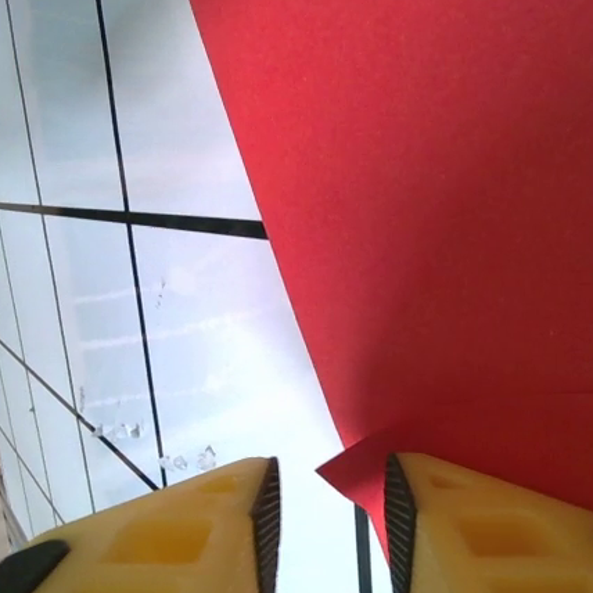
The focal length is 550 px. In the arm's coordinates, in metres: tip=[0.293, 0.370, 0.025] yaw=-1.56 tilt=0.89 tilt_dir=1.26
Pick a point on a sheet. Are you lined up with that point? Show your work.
Sheet: at (503, 179)
Where the gripper would land if it went straight down: (368, 466)
Gap right in the picture ≈ 0.023 m
Gap up in the picture ≈ 0.051 m
Picture right, in the arm's axes = (cos(yaw), sin(yaw)) = (cos(-1.56), sin(-1.56)) = (0.011, -1.000)
Picture up, in the arm's axes = (-sin(yaw), cos(yaw)) = (1.000, 0.011)
Move = gap right × picture right + gap up × picture up = 0.023 × (0.011, -1.000) + 0.051 × (1.000, 0.011) = (0.051, -0.022) m
Goal = tip + move = (0.293, 0.370) + (0.051, -0.022) = (0.344, 0.348) m
Length of the move = √(0.051² + (-0.022)²) = 0.056 m
Lined up (within 0.02 m)? 0.056 ≥ 0.02, so no
